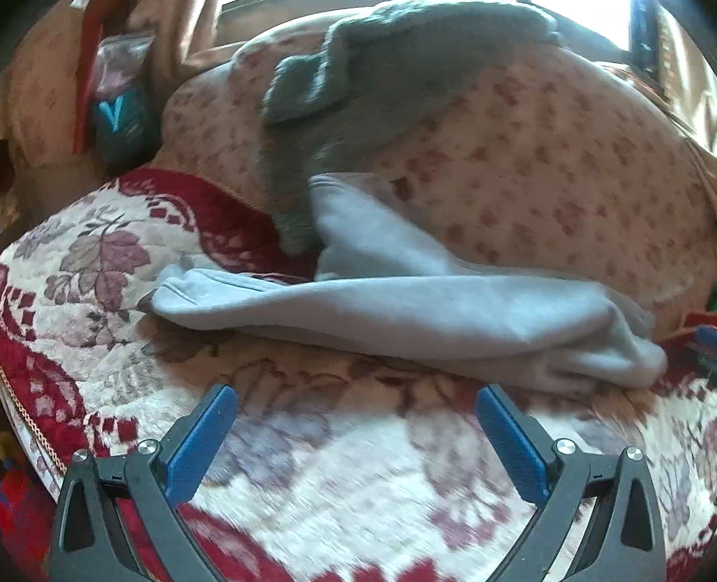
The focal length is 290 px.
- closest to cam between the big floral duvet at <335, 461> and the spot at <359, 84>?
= big floral duvet
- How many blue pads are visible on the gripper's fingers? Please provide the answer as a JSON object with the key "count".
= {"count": 2}
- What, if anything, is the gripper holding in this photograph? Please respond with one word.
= Nothing
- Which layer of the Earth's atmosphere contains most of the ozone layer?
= The stratosphere
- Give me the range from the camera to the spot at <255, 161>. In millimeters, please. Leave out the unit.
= 454
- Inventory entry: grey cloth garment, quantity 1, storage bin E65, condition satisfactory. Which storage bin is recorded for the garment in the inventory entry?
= The garment is recorded in storage bin E65.
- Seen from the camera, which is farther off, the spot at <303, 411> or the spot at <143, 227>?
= spot at <143, 227>
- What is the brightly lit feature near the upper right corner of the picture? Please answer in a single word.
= Window
